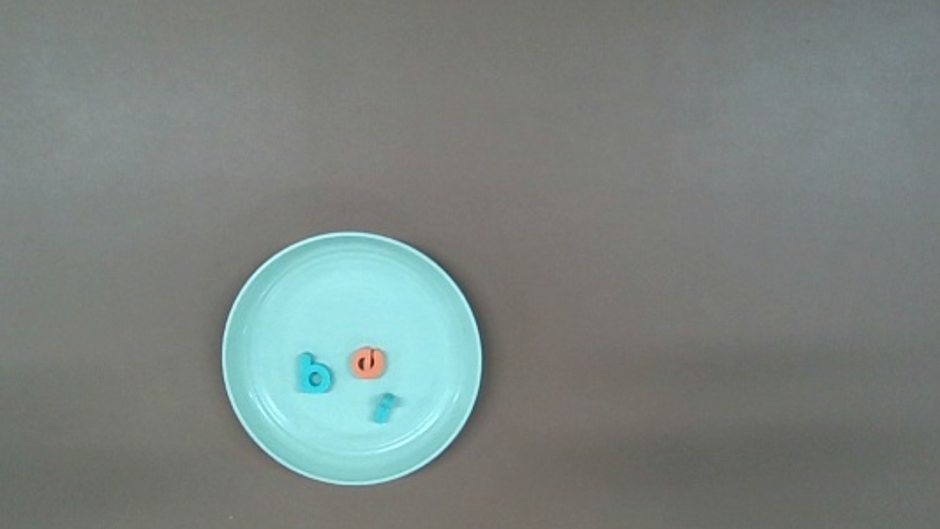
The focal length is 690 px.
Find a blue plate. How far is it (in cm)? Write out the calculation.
Location: (334, 295)
Opposite edges: (223, 358), (480, 358)
Span in pixels = 480 - 223 = 257 px
Physical span ≈ 19.8 cm
Distance = focal length * physical span / span in pixels = 690 * 19.8 / 257 = 53.2 cm
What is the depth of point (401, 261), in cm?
51.9
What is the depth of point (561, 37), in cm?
50.3
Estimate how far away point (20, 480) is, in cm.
56.8
